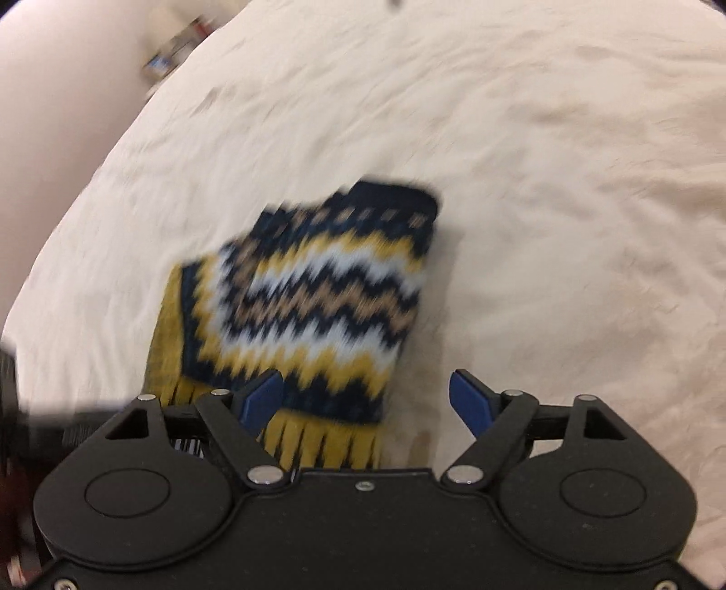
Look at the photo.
Question: The surface at (291, 27) nearer to the lens than the surface at (370, 364)? (Y/N)
Answer: N.

Question: The cream bedspread near (566, 181) is how far from the camera? (Unit: cm) Spell it out.
Answer: Twenty centimetres.

Question: Please verify whether the lens is less than 50 centimetres from the surface at (456, 302). (Y/N)
Answer: Y.

Question: Give an estimate of the distance between the cream bedspread near (566, 181) and the surface at (370, 364). (Unit: cm) Spell it out.
Answer: Nineteen centimetres.

